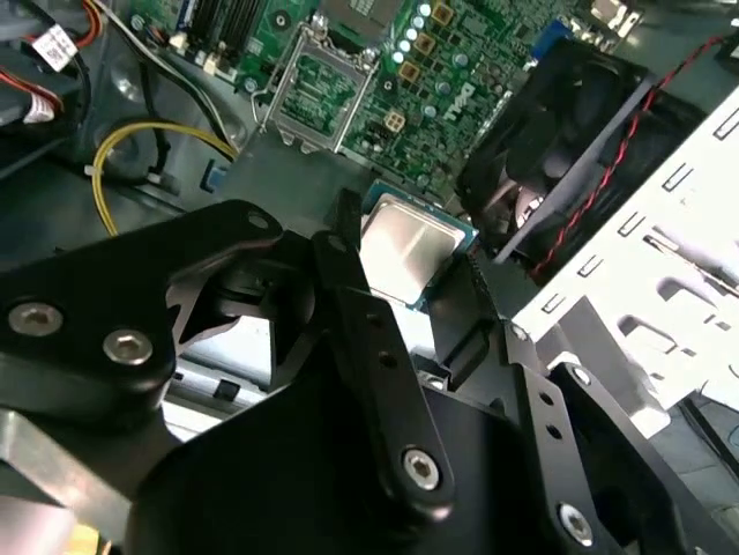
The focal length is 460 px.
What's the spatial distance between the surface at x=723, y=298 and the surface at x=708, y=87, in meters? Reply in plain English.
The straight-line distance between the surface at x=723, y=298 and the surface at x=708, y=87 is 0.325 m.
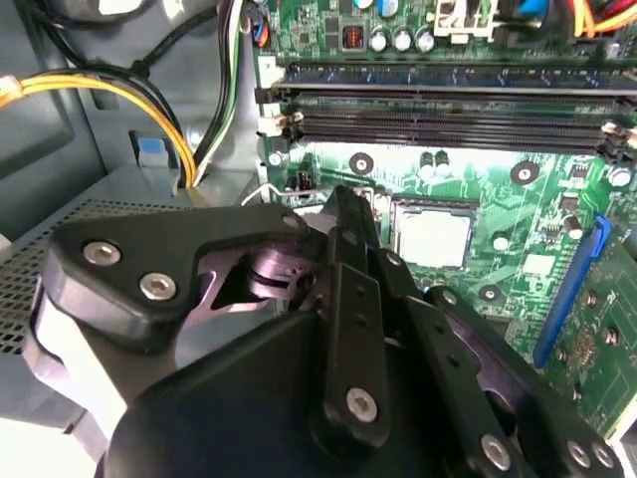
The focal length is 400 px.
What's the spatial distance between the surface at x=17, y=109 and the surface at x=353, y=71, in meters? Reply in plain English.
The straight-line distance between the surface at x=17, y=109 and the surface at x=353, y=71 is 0.155 m.
